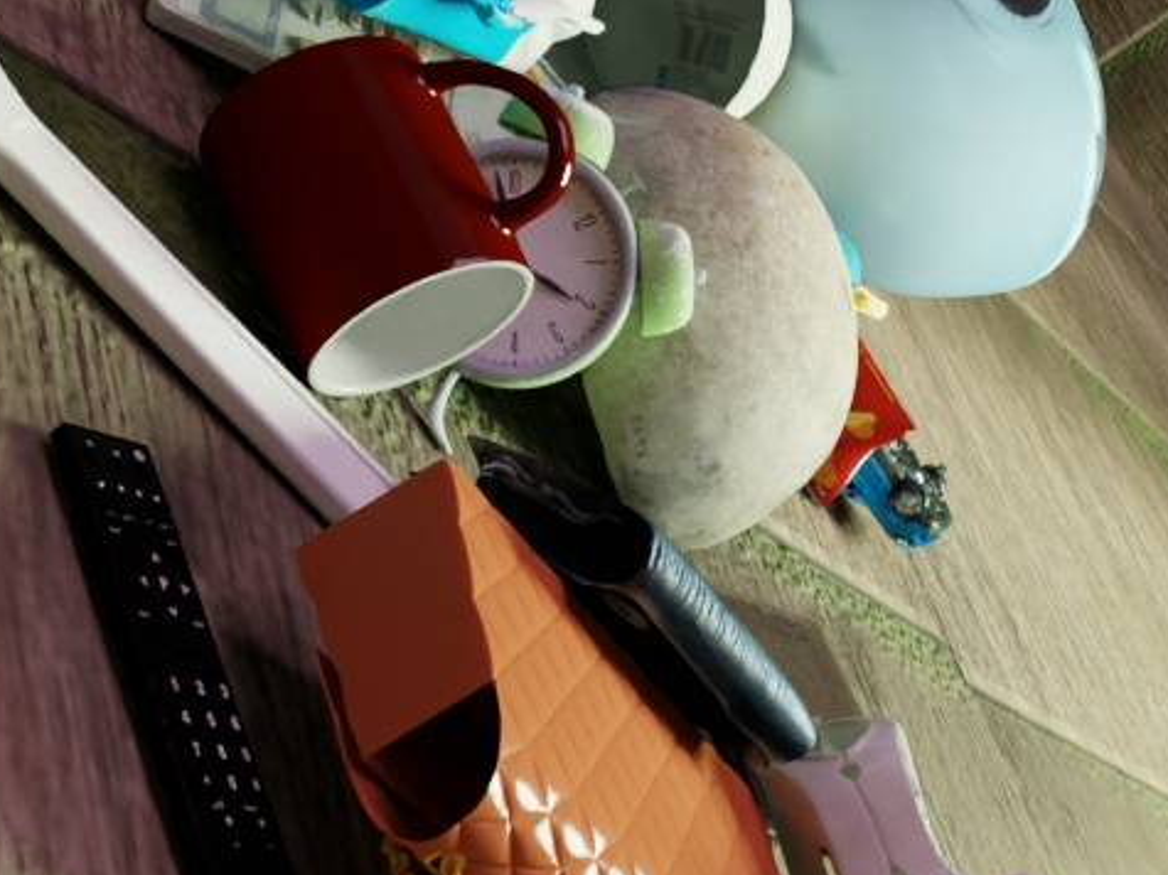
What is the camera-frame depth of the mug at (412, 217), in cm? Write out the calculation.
Edge pixels: (200, 158), (577, 158)
True span across the view ≈ 11.2 cm
Span in pixels = 577 - 200 = 377 px
Focal length ≈ 2260 px
Depth = focal length * true span / span in pixels = 2260 * 11.2 / 377 = 67.1 cm
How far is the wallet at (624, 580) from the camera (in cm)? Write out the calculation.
Edge pixels: (501, 445), (792, 761)
True span across the view ≈ 12.1 cm
Span in pixels = sqrt((792 - 501)^2 + (761 - 445)^2) = 430 px
Depth = focal length * true span / span in pixels = 2260 * 12.1 / 430 = 63.6 cm
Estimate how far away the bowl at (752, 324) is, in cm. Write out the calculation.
Edge pixels: (717, 108), (688, 552)
True span across the view ≈ 16.6 cm
Span in pixels = sqrt((717 - 688)^2 + (552 - 108)^2) = 445 px
Depth = focal length * true span / span in pixels = 2260 * 16.6 / 445 = 84.3 cm
